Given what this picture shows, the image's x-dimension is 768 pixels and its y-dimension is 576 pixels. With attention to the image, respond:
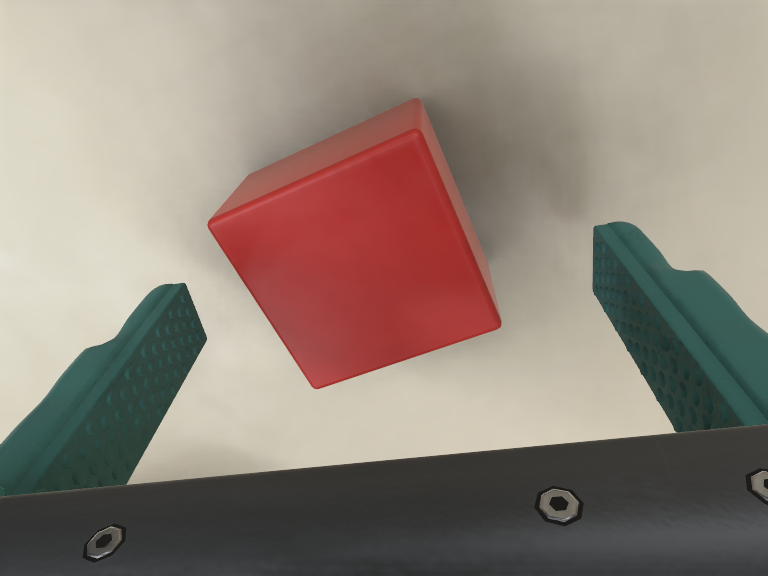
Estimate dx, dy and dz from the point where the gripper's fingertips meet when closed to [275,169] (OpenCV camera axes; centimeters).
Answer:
(-3.2, -3.4, 0.6)

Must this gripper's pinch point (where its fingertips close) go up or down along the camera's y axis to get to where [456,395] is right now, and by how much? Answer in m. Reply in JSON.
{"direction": "down", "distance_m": 0.042}

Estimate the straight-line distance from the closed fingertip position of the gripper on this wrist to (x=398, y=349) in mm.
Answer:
19

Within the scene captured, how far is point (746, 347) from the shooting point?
9.0 centimetres

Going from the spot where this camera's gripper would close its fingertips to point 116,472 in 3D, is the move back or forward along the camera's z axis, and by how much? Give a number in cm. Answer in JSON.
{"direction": "back", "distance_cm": 4.0}

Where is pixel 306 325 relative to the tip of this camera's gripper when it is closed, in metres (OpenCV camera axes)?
(-0.022, 0.011, 0.000)

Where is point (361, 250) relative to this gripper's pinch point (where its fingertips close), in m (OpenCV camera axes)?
(-0.006, -0.009, -0.012)

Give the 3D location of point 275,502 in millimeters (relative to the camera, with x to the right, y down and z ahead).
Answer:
(-12, 25, 63)

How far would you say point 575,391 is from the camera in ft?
0.688

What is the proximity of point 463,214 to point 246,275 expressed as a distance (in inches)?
2.46

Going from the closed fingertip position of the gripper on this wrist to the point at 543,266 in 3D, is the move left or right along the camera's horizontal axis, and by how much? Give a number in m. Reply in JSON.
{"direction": "right", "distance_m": 0.053}

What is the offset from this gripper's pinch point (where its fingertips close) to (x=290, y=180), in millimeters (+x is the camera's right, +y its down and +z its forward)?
(-24, -26, -16)

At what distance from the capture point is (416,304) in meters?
0.148

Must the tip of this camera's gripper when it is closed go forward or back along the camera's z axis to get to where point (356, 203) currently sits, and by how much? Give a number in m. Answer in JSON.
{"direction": "back", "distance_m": 0.018}

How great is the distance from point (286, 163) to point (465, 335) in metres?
0.071

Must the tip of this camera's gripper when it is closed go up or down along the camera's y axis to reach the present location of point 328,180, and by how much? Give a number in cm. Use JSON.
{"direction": "up", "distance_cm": 2.5}

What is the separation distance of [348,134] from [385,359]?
0.065 meters

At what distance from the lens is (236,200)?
0.478 feet

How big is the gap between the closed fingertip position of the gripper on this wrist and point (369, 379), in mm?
70

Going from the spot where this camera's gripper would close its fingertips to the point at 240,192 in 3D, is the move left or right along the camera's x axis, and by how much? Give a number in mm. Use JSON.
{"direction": "left", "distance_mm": 41}
